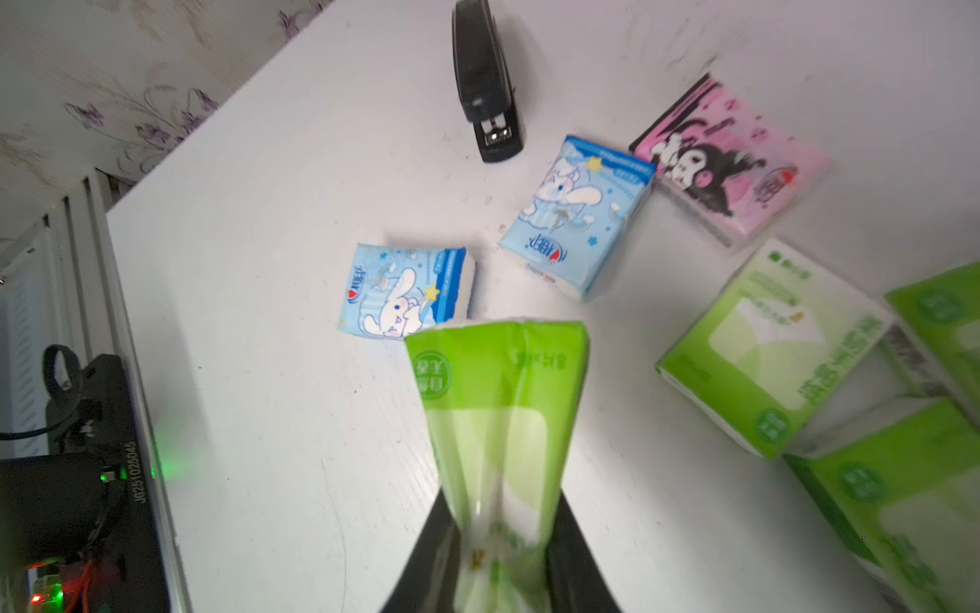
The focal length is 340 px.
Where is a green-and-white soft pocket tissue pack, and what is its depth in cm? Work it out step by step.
Location: (787, 330)
Opposite edges: (709, 417), (835, 275)
Span in the image = sqrt((835 - 709)^2 + (417 - 275)^2) = 190 px
Real span: about 7.3 cm
Depth = focal length * real span / span in the image = 340 * 7.3 / 190 = 13.1 cm
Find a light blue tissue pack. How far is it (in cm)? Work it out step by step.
Location: (563, 235)
Opposite edges: (539, 276), (612, 150)
Span in the image = sqrt((612 - 539)^2 + (276 - 150)^2) = 146 px
Real span: about 7.3 cm
Depth = focal length * real span / span in the image = 340 * 7.3 / 146 = 17.0 cm
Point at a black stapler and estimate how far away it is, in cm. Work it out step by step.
Location: (488, 103)
Opposite edges: (457, 86), (507, 74)
Span in the image = sqrt((507 - 457)^2 + (86 - 74)^2) = 51 px
Real span: about 2.9 cm
Depth = focal length * real span / span in the image = 340 * 2.9 / 51 = 19.3 cm
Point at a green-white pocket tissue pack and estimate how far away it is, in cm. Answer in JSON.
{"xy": [889, 473], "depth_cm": 12.2}
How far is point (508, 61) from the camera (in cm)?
24.7
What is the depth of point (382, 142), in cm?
26.2
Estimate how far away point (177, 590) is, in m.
0.217
